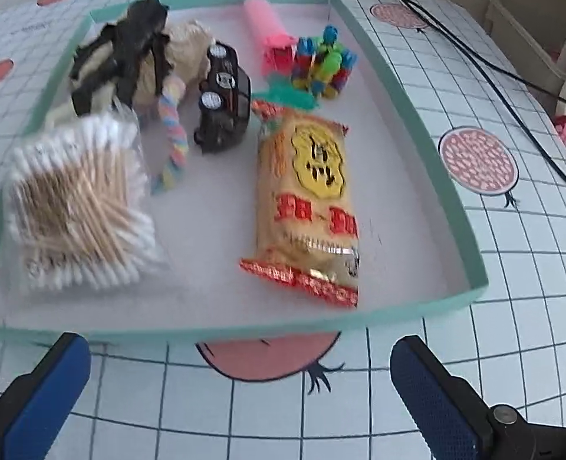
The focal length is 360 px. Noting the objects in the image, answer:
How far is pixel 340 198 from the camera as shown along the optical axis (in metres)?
0.161

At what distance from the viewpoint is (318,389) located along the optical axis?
141 millimetres

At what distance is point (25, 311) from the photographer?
142 millimetres

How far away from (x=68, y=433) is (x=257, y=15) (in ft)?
1.003

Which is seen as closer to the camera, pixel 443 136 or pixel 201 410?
pixel 201 410

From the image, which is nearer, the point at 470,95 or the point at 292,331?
the point at 292,331

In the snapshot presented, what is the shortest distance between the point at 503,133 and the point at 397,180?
12.5 centimetres

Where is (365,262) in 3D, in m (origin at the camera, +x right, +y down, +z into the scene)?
(0.040, 0.016, 0.171)

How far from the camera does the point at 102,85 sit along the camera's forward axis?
0.538 ft

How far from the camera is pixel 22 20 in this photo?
1.058ft

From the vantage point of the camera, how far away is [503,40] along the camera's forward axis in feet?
1.333

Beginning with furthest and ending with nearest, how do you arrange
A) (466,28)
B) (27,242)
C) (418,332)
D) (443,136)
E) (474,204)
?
(466,28) > (443,136) > (474,204) > (418,332) > (27,242)

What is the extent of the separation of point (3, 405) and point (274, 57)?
0.772 ft

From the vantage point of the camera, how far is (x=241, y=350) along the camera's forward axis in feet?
0.481

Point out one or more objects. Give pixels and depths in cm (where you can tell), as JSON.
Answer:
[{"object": "yellow snack bag", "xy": [310, 198], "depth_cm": 15.1}, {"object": "black toy car", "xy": [224, 98], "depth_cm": 17.8}, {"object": "pink tube", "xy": [266, 27], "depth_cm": 24.2}, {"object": "pastel rope", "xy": [174, 133]}, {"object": "black cable", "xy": [487, 76]}, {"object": "teal-rimmed tray", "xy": [171, 335], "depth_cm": 12.2}]

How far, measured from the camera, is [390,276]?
168 mm

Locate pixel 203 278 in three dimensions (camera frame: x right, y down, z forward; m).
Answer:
(-0.036, 0.022, 0.160)

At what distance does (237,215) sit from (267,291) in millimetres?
43
